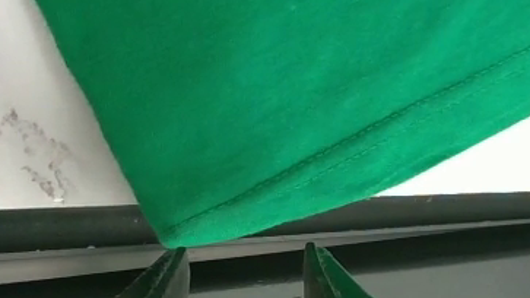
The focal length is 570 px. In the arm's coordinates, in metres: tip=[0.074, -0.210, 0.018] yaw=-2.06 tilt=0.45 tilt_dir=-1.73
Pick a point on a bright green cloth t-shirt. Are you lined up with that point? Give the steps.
Bright green cloth t-shirt: at (292, 22)
Where the gripper would land: (225, 236)
Gap right in the picture ≈ 0.017 m
Gap up in the picture ≈ 0.059 m
Picture right, in the arm's axes = (cos(yaw), sin(yaw)) = (cos(-2.06), sin(-2.06)) = (-0.470, -0.883)
Picture up, in the arm's axes = (-sin(yaw), cos(yaw)) = (0.883, -0.470)
Move = gap right · picture right + gap up · picture up = 0.017 · (-0.470, -0.883) + 0.059 · (0.883, -0.470) = (0.044, -0.043) m
Target = tip + move = (0.074, -0.210) + (0.044, -0.043) = (0.118, -0.253) m
Length of the move = √(0.044² + (-0.043)²) = 0.062 m
Lined up (within 0.02 m)? 0.062 ≥ 0.02, so no
